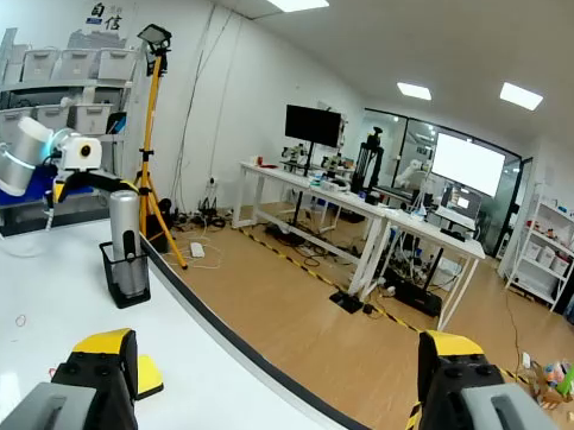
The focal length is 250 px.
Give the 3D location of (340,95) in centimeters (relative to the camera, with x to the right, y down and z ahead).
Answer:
(110.5, -245.1, 464.9)

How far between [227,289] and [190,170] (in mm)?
1576

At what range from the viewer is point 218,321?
391 mm

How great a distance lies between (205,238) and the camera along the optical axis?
7.844 ft

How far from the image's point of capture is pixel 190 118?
2.471m

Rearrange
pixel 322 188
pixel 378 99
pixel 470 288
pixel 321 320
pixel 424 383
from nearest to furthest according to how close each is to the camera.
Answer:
pixel 424 383 → pixel 321 320 → pixel 322 188 → pixel 470 288 → pixel 378 99

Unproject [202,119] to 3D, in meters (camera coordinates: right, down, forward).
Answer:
(-0.949, -1.099, 2.596)

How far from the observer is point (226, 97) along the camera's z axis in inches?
108.11

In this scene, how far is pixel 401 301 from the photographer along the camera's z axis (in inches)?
77.99

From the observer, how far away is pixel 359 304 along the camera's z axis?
5.932 feet

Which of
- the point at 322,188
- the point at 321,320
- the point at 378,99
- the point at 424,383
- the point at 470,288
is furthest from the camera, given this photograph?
the point at 378,99

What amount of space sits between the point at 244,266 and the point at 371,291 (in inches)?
44.79

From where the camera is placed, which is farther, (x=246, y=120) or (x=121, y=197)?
(x=246, y=120)

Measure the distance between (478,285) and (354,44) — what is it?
12.372 feet

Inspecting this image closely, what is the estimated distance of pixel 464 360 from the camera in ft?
0.191

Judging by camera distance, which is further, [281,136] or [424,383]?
[281,136]

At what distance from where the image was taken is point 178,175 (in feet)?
8.479

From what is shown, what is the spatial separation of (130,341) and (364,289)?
201.9 cm

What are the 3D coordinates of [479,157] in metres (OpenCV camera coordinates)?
(1.516, -0.471, 1.506)

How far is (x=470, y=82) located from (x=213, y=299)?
4.167m

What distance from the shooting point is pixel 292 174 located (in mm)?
2626

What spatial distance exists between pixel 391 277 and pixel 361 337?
0.989 meters

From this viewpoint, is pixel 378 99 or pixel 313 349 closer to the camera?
pixel 313 349
